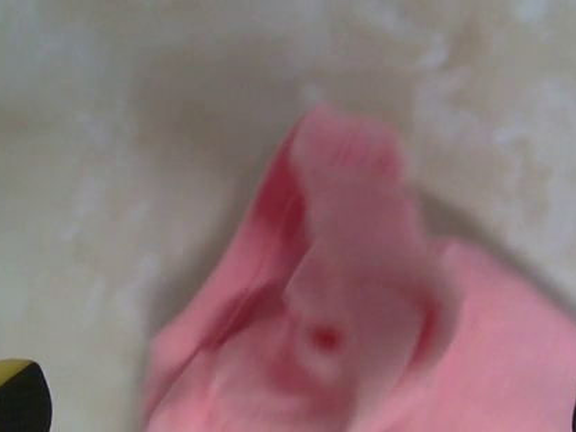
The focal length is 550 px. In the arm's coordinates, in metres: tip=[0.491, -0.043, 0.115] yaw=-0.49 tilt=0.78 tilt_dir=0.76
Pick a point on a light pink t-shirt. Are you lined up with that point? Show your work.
Light pink t-shirt: at (356, 313)
Spot straight below the gripper: (229, 369)
Error right in the picture ≈ 0.034 m
Error up in the picture ≈ 0.017 m
Picture right, in the arm's axes = (cos(yaw), sin(yaw)) = (cos(-0.49), sin(-0.49)) = (0.882, -0.471)
Picture up, in the arm's axes = (-sin(yaw), cos(yaw)) = (0.471, 0.882)
Move = error right × picture right + error up × picture up = 0.034 × (0.882, -0.471) + 0.017 × (0.471, 0.882) = (0.038, -0.001) m
Goal = tip + move = (0.491, -0.043) + (0.038, -0.001) = (0.529, -0.044) m
Distance to move = √(0.038² + (-0.001)²) = 0.038 m
Lined up (within 0.02 m)? 0.038 ≥ 0.02, so no
